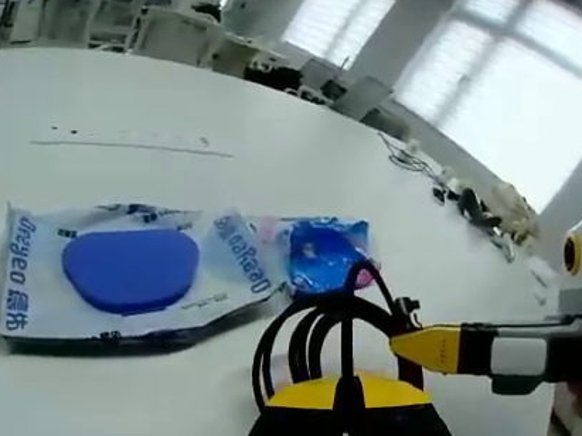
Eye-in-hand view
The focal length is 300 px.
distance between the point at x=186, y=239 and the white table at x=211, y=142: 24 centimeters.
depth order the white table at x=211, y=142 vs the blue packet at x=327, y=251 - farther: The white table.
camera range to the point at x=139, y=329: 16 centimeters.
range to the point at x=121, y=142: 33 centimeters.
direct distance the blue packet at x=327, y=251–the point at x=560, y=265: 209 centimeters.
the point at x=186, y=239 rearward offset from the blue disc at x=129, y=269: 5 centimeters.
